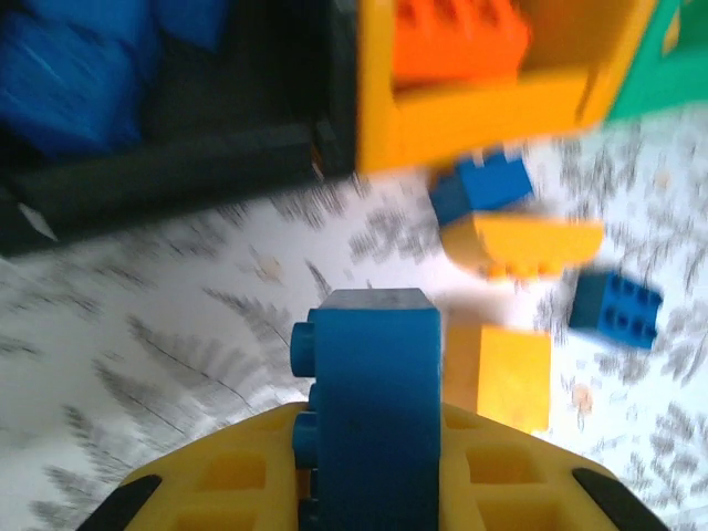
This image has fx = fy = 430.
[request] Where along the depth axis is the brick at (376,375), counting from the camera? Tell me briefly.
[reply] That's 6.6 centimetres.
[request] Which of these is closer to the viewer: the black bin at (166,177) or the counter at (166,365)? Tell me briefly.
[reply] The black bin.
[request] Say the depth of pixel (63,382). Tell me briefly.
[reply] I'd say 15.6 centimetres.
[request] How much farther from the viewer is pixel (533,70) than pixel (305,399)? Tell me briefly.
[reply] It's 3.4 centimetres farther away.
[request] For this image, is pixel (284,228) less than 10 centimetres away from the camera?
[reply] no
